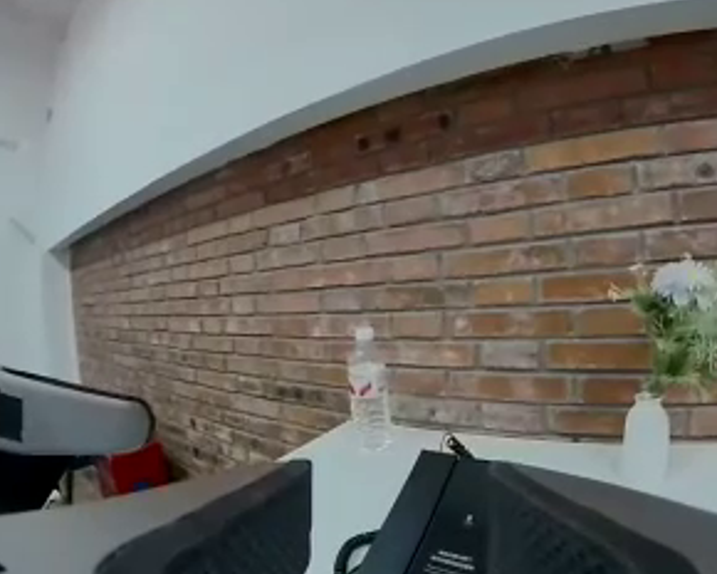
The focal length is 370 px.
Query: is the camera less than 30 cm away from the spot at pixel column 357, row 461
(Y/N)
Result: N
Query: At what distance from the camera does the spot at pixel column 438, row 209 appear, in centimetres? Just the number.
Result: 72.3
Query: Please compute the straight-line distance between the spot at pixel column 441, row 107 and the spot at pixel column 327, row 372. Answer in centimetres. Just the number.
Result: 65.4
